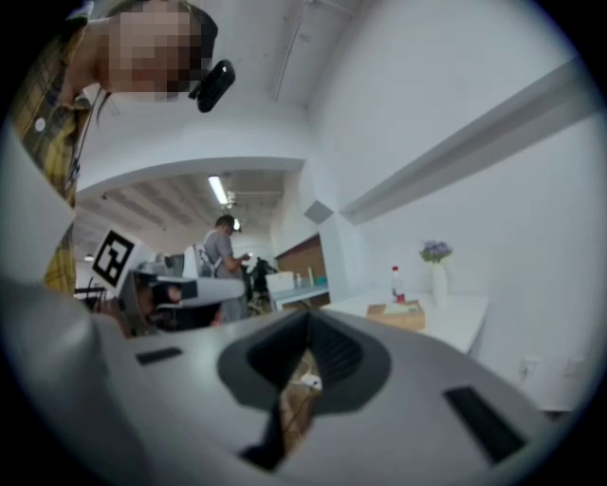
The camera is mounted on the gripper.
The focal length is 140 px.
depth reading for the spot at pixel <187, 293> - 0.12 metres
sensor-to-spot at pixel <211, 225> distance - 5.36 metres
the spot at pixel <268, 218> observed depth - 5.90 metres
estimated 3D distance, the spot at pixel <211, 225> to the spot at pixel <268, 218> - 2.46 metres
range the spot at pixel <287, 244> to the spot at pixel <288, 119> - 2.66 metres
distance from the spot at pixel <435, 248> to the spot at pixel <187, 293> - 0.79 metres
the spot at pixel <287, 244> camera range - 3.56 metres
greater camera distance (the spot at pixel <270, 186>, the spot at pixel <288, 119>) - the spot at pixel <270, 186>
